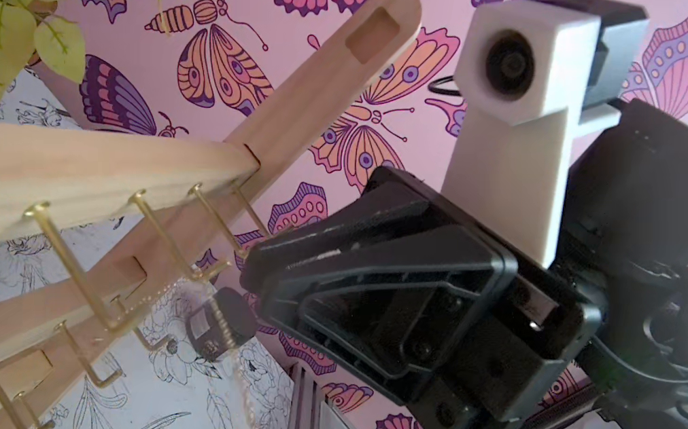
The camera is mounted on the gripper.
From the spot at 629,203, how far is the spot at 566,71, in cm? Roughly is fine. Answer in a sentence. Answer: The segment joining the spot at 629,203 and the spot at 566,71 has a length of 10 centimeters.
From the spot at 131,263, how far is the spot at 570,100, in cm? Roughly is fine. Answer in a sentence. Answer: The segment joining the spot at 131,263 and the spot at 570,100 has a length of 21 centimeters.
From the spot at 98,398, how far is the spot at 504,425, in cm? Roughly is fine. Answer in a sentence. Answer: The segment joining the spot at 98,398 and the spot at 504,425 has a length of 35 centimeters.
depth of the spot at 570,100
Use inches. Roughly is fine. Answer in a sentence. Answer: The spot at 570,100 lies at roughly 6 inches from the camera.
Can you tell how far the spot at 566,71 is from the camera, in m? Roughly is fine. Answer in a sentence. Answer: Looking through the camera, the spot at 566,71 is about 0.16 meters away.
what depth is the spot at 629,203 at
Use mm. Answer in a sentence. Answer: The distance between the lens and the spot at 629,203 is 227 millimeters.
